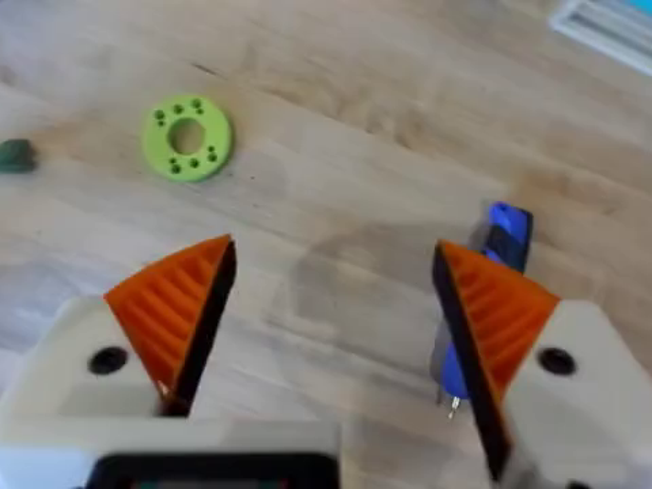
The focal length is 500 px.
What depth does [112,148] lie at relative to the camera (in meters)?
0.523

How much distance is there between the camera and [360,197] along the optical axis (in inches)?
20.98

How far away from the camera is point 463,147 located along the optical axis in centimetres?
53.7

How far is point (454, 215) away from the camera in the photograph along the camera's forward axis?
0.537 metres

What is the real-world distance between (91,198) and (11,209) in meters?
0.084

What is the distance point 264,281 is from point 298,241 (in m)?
0.056

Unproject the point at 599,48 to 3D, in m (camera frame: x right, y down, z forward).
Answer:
(0.298, -0.214, 0.541)

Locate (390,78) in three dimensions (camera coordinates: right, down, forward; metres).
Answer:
(0.069, -0.180, 0.535)

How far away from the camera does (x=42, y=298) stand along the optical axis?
1.708ft

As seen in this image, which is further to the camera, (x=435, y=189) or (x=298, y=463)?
(x=435, y=189)

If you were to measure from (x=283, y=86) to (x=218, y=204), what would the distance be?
0.474 ft

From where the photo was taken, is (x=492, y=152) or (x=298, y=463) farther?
(x=492, y=152)

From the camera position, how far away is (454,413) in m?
0.537

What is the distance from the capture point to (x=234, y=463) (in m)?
0.109

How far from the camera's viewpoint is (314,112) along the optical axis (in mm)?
531

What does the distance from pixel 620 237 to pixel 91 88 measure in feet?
1.934

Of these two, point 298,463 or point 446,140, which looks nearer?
point 298,463

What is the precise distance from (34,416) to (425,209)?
0.458 metres

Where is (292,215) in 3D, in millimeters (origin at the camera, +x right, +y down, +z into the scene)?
(-35, -31, 530)

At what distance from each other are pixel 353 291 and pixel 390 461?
186mm

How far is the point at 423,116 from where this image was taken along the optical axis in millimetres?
536
